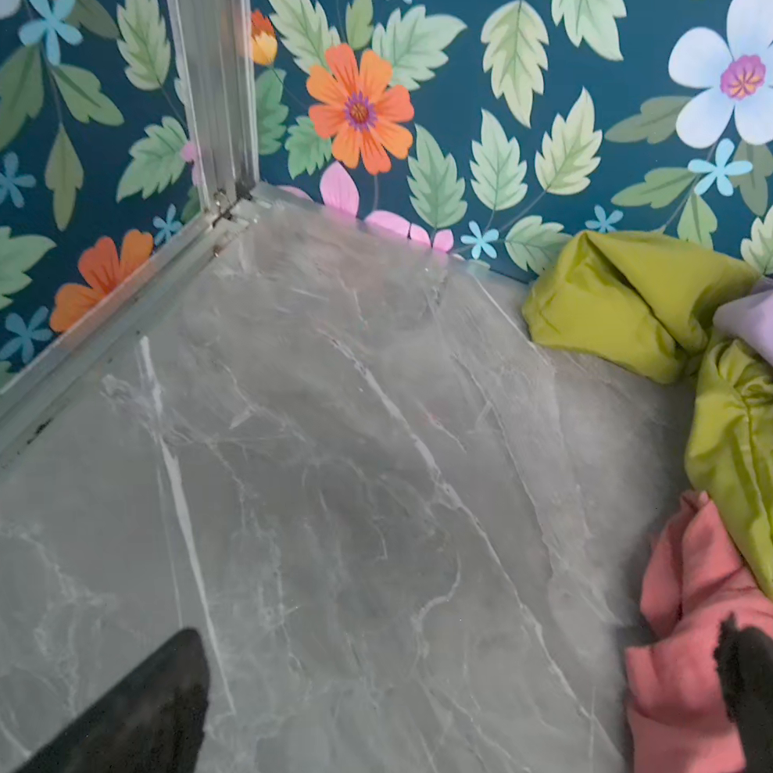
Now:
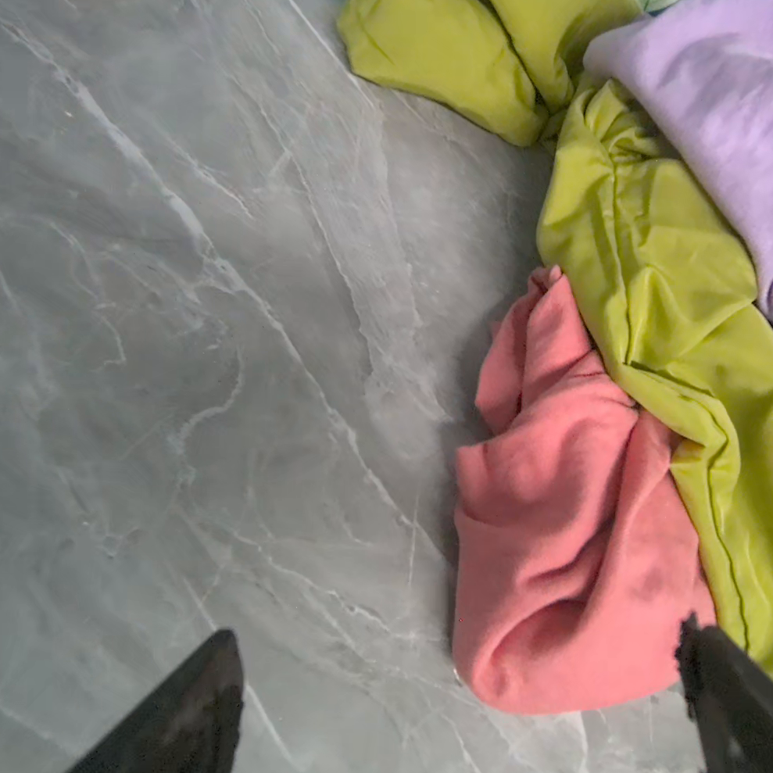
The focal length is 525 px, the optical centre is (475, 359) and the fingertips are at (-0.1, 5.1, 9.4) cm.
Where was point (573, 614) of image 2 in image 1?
out of view
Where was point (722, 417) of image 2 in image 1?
out of view
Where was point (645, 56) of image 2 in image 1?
[764, 324]
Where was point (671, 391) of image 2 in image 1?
out of view
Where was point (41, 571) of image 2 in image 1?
[334, 711]
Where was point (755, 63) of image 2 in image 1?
out of view
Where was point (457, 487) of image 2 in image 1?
[628, 685]
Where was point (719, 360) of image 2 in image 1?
out of view
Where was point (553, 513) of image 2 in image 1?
[720, 720]
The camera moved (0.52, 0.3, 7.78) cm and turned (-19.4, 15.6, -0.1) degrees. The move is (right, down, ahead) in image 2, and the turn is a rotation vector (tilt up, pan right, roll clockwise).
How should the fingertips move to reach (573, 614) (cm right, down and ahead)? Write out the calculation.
Same point in image 1: out of view, so can't triangulate
Depth: about 18.4 cm
Right of the camera: about 3.4 cm
Down from the camera: about 8.4 cm
From the fingertips = (right, down, depth) - fingertips = (3.4, 8.4, 18.4) - (-0.1, 5.1, 9.4) = (3.5, 3.3, 9.0) cm
Between the fingers? no
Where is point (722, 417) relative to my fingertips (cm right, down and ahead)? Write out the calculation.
Same point in image 1: out of view, so can't triangulate
Depth: about 21.6 cm
Right of the camera = (x - centre x) * depth / focal length = (722 - 475) * 21.6 / 525 = 10.2 cm
Down from the camera = (y - centre y) * depth / focal length = (417 - 359) * 21.6 / 525 = 2.4 cm
From the fingertips = (right, down, depth) - fingertips = (10.2, 2.4, 21.6) - (-0.1, 5.1, 9.4) = (10.3, -2.7, 12.2) cm
Between the fingers? no
